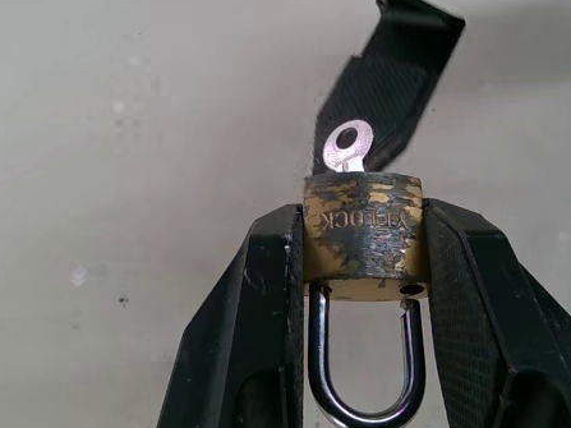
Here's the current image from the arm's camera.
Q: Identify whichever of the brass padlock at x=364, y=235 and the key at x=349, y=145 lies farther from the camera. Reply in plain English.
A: Out of the brass padlock at x=364, y=235 and the key at x=349, y=145, the one further from the camera is the key.
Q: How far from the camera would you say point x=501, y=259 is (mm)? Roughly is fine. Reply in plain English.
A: The depth at point x=501, y=259 is 71 millimeters.
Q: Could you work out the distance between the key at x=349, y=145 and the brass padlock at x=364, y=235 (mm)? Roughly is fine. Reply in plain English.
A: The estimated distance from the brass padlock at x=364, y=235 to the key at x=349, y=145 is 33 millimeters.
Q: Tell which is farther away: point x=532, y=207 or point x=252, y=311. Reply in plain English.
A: As for point x=532, y=207 and point x=252, y=311, the farther away is point x=532, y=207.
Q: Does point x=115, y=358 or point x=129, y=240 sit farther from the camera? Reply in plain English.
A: Of point x=115, y=358 and point x=129, y=240, the camera is farther from point x=129, y=240.
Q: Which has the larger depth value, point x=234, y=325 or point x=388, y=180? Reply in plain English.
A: Between point x=234, y=325 and point x=388, y=180, the one lying at greater depth is point x=388, y=180.
